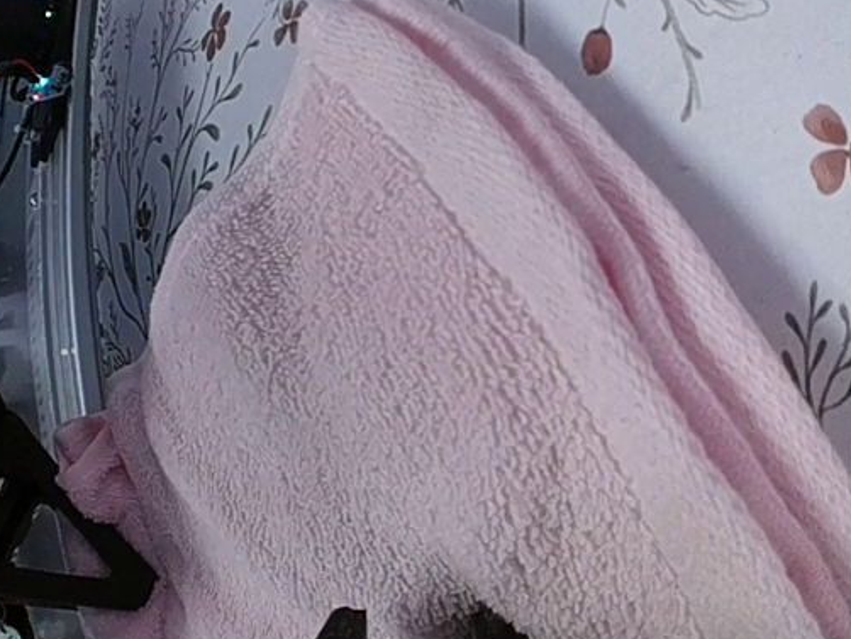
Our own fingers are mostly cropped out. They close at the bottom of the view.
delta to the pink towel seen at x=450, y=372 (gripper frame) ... right: 4 millimeters, up: 44 millimeters, forward: 15 millimeters
